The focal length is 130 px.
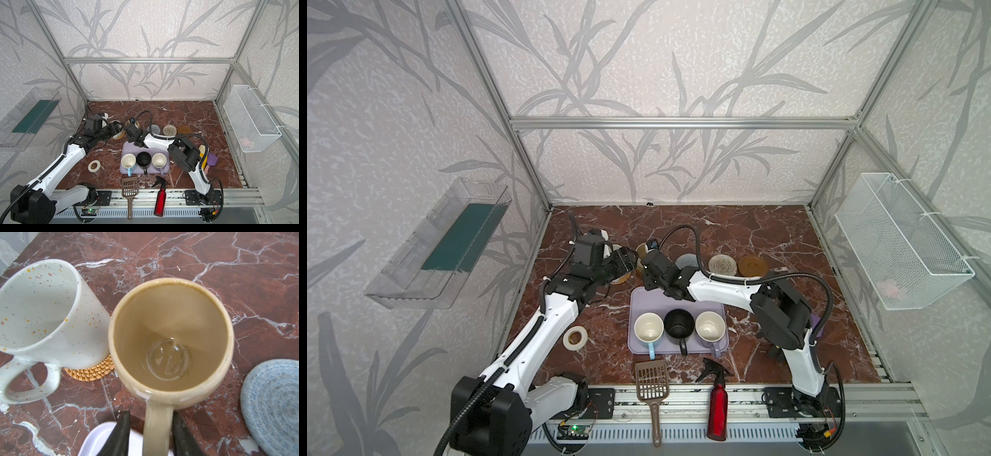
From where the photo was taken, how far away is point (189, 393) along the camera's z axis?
0.074m

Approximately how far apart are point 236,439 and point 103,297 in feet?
0.891

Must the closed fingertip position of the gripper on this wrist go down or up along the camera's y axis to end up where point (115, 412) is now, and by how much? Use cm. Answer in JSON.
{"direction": "down", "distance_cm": 3.3}

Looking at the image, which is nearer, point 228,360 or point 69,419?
point 228,360

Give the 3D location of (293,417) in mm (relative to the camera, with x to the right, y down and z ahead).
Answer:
(154, 74, 135)

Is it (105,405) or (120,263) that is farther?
(120,263)

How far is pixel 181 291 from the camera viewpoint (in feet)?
0.342

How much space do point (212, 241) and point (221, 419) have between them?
287mm

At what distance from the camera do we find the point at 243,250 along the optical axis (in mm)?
227

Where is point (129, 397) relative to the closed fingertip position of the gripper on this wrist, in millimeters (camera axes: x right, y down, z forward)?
(-25, 16, 75)

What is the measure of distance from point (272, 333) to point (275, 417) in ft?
0.322

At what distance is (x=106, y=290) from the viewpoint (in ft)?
0.784

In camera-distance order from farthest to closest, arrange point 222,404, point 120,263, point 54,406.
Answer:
point 120,263 > point 54,406 > point 222,404

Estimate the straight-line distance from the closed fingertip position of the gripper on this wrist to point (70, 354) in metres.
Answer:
0.089

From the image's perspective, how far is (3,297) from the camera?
0.398ft

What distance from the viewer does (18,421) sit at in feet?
0.584

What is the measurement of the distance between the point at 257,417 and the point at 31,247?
55.1 cm

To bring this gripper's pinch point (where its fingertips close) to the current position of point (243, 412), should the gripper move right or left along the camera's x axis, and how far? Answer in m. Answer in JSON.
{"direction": "right", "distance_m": 0.108}

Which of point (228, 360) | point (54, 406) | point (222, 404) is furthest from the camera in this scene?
point (54, 406)

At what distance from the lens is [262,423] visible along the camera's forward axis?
5.38 inches

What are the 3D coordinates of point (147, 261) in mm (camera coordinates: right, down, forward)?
(-4, -151, 250)

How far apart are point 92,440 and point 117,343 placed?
0.426ft

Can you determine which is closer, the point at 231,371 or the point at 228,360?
the point at 228,360

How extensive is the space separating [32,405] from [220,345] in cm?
25.4

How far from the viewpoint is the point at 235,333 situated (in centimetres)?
17.9

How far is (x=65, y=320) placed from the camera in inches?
3.83

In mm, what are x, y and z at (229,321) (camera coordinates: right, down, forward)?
(53, -14, 84)
